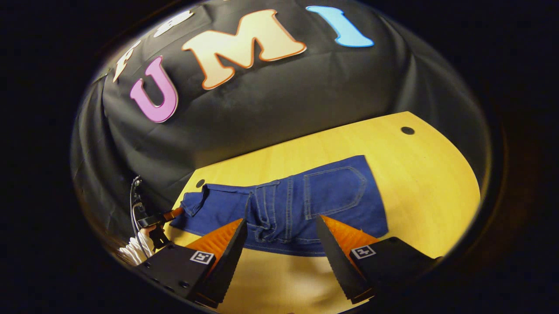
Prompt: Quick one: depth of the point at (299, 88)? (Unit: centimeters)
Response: approximately 41.5 centimeters

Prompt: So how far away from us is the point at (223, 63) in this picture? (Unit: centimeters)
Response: approximately 33.8 centimeters

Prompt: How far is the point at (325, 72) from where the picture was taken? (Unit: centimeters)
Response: approximately 36.8 centimeters

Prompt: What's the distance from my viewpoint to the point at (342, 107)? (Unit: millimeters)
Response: approximately 457 millimeters

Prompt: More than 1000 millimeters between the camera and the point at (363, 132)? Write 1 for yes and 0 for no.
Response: 0

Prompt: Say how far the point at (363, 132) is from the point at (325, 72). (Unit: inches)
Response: approximately 10.9 inches

